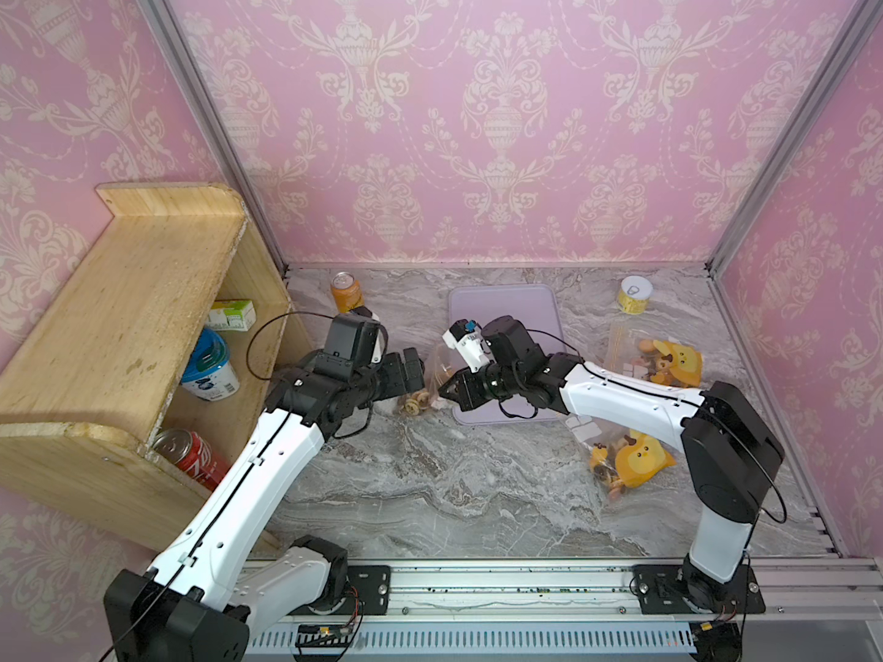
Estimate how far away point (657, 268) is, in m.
1.222
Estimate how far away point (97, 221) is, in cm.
69.3
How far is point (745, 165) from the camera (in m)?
1.032
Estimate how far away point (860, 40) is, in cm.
79.0
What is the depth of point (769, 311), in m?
1.055
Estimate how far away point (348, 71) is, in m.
0.877
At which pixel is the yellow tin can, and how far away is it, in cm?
(634, 293), 109.4 cm
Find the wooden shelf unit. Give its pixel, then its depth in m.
(176, 316), 0.582 m
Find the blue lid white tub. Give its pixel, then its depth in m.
(208, 376), 0.683 m
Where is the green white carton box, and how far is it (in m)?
(224, 314), 0.793 m
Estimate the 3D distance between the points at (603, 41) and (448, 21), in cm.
28.2
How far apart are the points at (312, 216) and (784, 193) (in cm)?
110.0
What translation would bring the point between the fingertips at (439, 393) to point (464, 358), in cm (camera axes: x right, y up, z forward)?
4.8, 7.1, -6.4
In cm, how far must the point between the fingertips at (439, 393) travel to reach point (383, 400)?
16.3
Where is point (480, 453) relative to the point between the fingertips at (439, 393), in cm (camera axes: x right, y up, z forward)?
7.6, -13.4, 7.5
